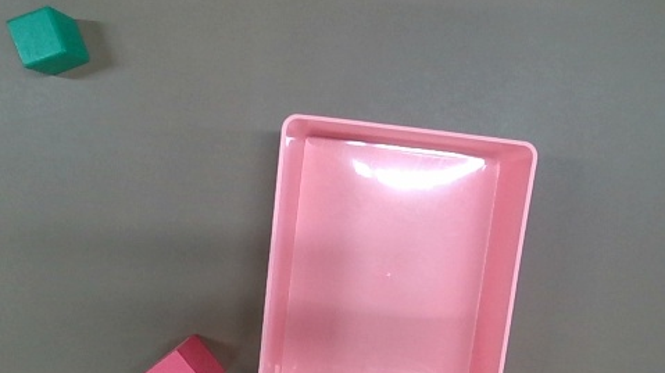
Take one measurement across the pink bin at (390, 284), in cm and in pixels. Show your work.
Physical span ≈ 24.3 cm
Edge pixels: (268, 274), (514, 304)
Span in the image = √((514 − 268)² + (304 − 274)²) = 248 px
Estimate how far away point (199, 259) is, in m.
0.62
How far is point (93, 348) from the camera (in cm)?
63.5
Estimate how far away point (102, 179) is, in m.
0.61
